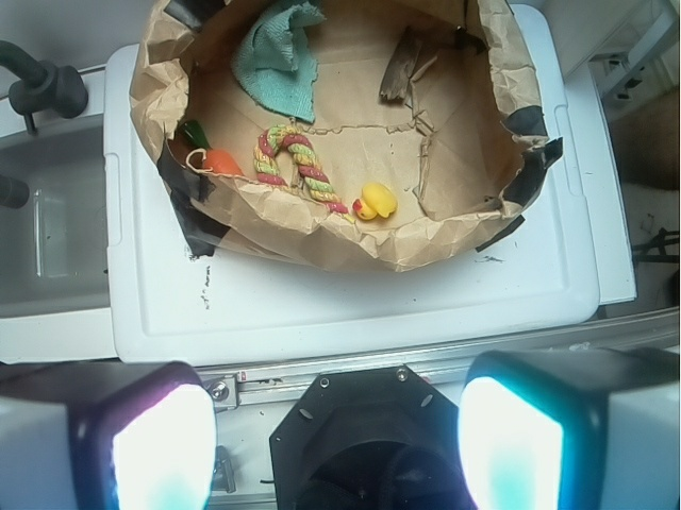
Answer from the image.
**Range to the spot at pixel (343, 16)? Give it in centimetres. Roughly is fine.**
about 30 cm

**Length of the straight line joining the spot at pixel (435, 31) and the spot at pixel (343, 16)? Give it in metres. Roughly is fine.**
about 0.08 m

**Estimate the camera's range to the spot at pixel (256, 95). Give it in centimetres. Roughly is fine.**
about 31 cm

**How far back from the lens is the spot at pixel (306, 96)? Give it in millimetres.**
about 308 mm

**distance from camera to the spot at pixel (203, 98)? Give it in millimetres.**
about 308 mm

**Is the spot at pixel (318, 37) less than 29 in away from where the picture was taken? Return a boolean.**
true

